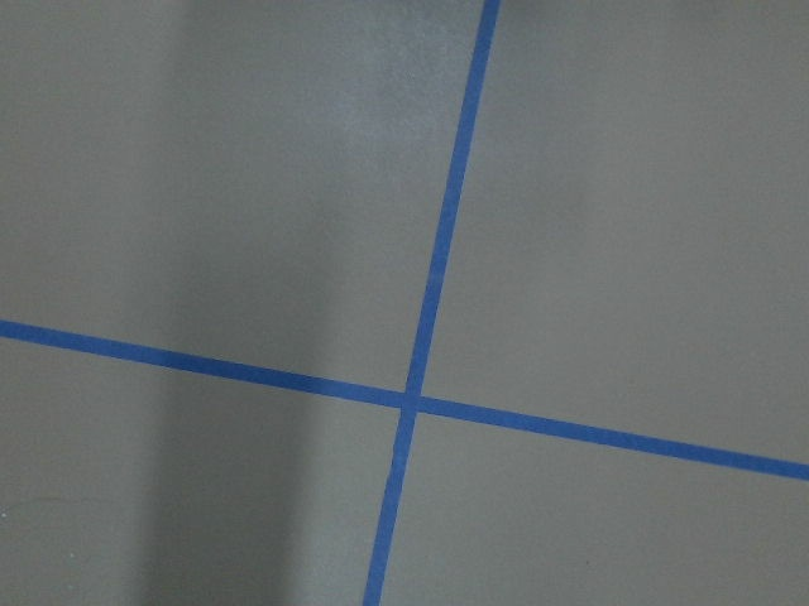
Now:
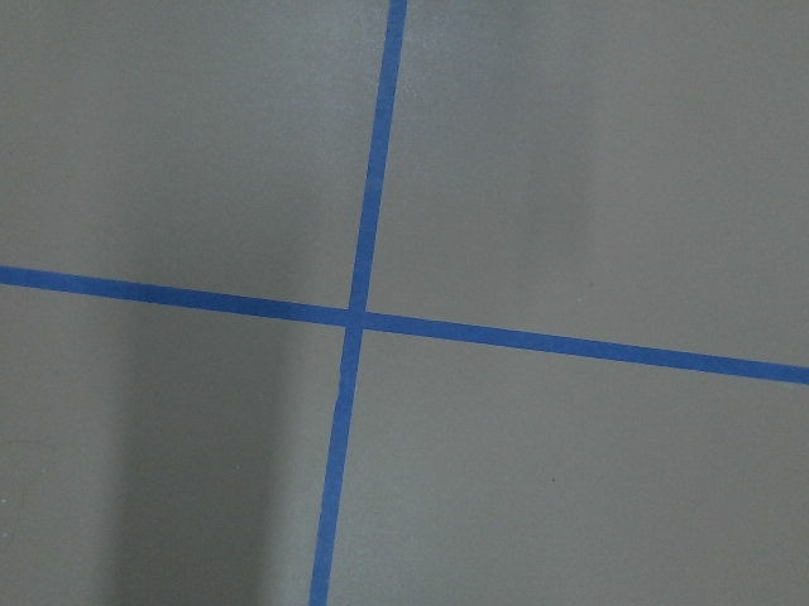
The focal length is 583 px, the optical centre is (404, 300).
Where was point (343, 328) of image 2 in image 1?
[398, 410]
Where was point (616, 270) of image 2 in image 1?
[655, 369]
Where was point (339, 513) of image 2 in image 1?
[385, 586]
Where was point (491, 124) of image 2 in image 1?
[545, 227]
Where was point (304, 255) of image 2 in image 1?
[366, 340]
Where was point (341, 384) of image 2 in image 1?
[394, 463]
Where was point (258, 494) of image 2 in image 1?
[310, 563]
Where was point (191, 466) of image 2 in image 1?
[249, 533]
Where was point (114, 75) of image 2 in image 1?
[203, 165]
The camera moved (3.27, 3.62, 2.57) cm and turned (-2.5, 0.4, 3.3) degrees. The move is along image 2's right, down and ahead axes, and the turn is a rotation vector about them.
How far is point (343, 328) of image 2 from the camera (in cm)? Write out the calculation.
Match in image 1: (398, 410)
Lens distortion: small
Without the rotation = (398, 410) rotated by (2.5, -0.4, -3.3) degrees = (400, 384)
Shift in x = 400 - 343 = 57 px
Pixels from centre = 400 - 404 = -4 px
Depth = (focal length · move right - pixels from centre · move ahead) / shift = (583 · 3.27 - (-4) · 2.57) / 57 = (1906.41 - (-10.28)) / 57 = 1916.69 / 57 = 33.6 cm
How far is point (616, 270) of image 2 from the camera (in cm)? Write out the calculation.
Match in image 1: (655, 369)
Lens distortion: small
Without the rotation = (655, 369) rotated by (2.5, -0.4, -3.3) degrees = (652, 329)
Shift in y = 329 - 270 = 59 px
Pixels from centre = 329 - 300 = 29 px
Depth = (focal length · move down - pixels from centre · move ahead) / shift = (583 · 3.62 - 29 · 2.57) / 59 = (2110.46 - 74.53) / 59 = 2035.93 / 59 = 34.5 cm
